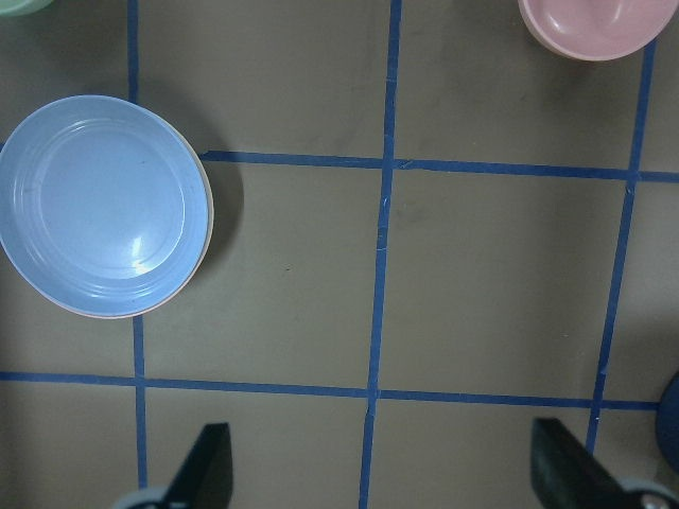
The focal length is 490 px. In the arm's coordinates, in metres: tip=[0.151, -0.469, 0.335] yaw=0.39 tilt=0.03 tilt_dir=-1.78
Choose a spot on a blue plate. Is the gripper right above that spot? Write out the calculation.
Blue plate: at (107, 198)
Spot straight below the gripper: (360, 272)
Offset right in the image ≈ -0.247 m
Offset up in the image ≈ 0.077 m
Image right, in the arm's axes = (cos(yaw), sin(yaw)) = (cos(0.39), sin(0.39)) = (0.925, 0.380)
Image up, in the arm's axes = (-sin(yaw), cos(yaw)) = (-0.380, 0.925)
Move = offset right × image right + offset up × image up = -0.247 × (0.925, 0.380) + 0.077 × (-0.380, 0.925) = (-0.258, -0.023) m
New position = tip + move = (0.151, -0.469) + (-0.258, -0.023) = (-0.107, -0.492) m
Distance to move = √((-0.258)² + (-0.023)²) = 0.259 m
Lined up (within 0.02 m)? 0.259 ≥ 0.02, so no
